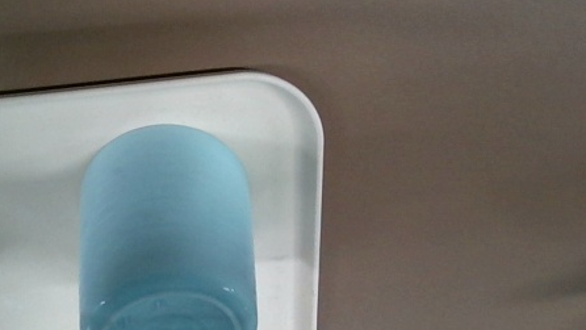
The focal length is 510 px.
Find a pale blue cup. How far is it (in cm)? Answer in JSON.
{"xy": [168, 285], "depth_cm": 14.3}
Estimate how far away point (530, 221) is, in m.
0.275
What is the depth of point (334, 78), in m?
0.219
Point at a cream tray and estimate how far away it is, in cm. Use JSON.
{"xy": [293, 239], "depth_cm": 25.5}
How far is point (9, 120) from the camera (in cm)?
20.5
